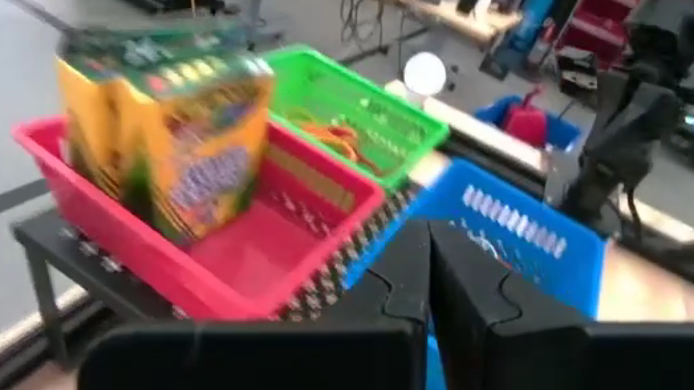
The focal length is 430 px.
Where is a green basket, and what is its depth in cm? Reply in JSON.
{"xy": [321, 90], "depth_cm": 38.0}
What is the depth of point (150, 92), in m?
0.178
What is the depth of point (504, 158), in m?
0.726
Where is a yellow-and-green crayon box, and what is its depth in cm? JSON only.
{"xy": [191, 102], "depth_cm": 19.2}
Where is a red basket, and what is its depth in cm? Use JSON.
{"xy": [288, 215], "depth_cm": 28.3}
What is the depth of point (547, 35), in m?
3.722
